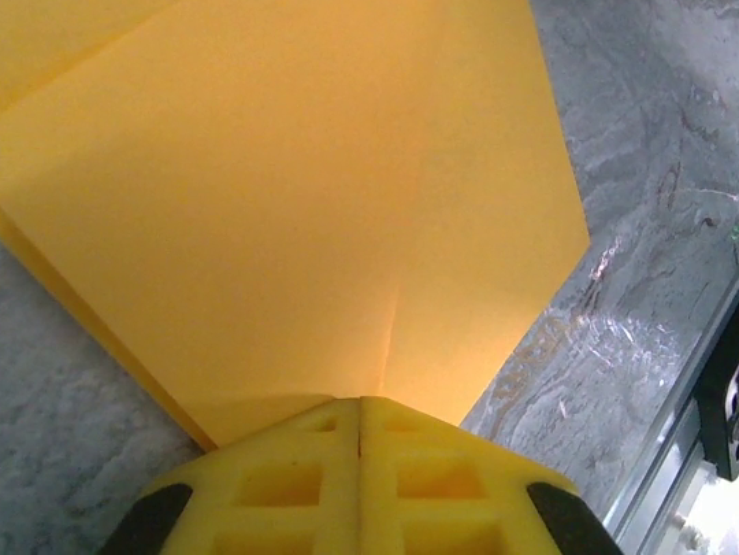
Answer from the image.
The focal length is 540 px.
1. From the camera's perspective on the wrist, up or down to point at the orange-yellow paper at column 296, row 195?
up
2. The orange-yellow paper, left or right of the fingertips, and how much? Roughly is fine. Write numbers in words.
left by one centimetre
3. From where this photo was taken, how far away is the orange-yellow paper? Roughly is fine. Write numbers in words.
eight centimetres
